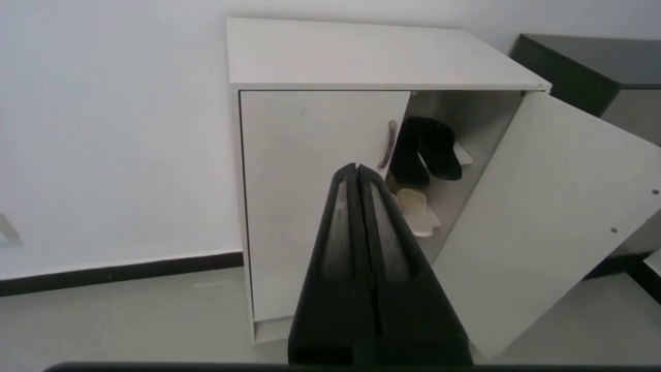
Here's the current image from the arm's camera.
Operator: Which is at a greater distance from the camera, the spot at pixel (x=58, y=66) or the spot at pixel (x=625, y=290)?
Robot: spot at pixel (x=625, y=290)
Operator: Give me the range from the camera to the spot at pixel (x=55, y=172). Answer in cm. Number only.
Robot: 72.0
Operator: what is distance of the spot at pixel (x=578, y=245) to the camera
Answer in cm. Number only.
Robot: 55.9
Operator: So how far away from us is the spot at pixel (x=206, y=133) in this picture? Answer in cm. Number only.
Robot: 74.4
